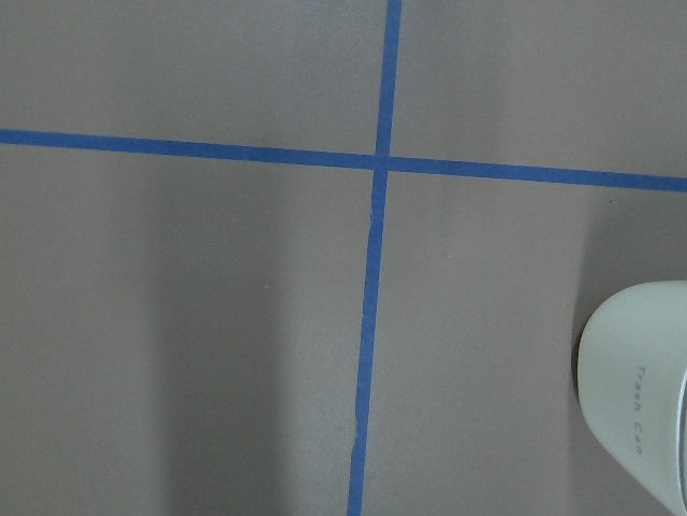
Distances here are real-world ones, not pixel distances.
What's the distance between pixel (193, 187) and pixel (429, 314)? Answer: 19.0cm.
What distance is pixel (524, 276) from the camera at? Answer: 35.4cm.
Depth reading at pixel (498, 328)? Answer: 35.6cm.
